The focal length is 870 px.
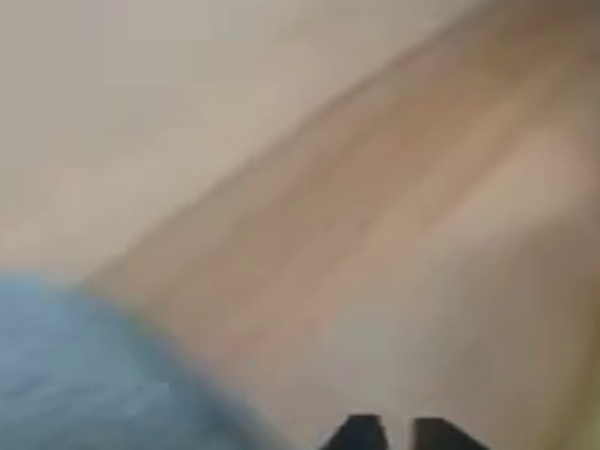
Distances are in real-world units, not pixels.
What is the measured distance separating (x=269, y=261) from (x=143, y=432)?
0.131ft

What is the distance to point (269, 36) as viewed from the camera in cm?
18.6

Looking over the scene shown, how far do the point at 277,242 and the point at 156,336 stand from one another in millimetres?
30

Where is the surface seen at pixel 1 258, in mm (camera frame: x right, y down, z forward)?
(-46, 5, 134)

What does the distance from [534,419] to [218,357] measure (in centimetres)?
5.5

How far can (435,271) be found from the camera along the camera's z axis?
6.24 inches

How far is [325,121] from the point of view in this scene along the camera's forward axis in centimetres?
17.5

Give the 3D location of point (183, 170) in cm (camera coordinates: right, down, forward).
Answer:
(-2.1, -0.9, 15.6)

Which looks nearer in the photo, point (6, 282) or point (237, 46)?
point (6, 282)

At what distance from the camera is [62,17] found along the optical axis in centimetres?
17.1

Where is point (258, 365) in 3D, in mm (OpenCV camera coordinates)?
(-7, 22, 135)

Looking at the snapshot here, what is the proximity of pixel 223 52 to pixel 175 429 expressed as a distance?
85mm

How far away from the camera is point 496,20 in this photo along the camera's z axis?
0.217 m

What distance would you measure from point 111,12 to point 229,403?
0.285 feet

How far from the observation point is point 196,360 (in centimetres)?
13.3

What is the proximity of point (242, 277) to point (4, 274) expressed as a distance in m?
0.038

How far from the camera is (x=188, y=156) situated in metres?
0.158

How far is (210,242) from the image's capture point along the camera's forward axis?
14.8 cm

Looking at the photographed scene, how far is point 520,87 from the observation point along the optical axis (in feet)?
0.666
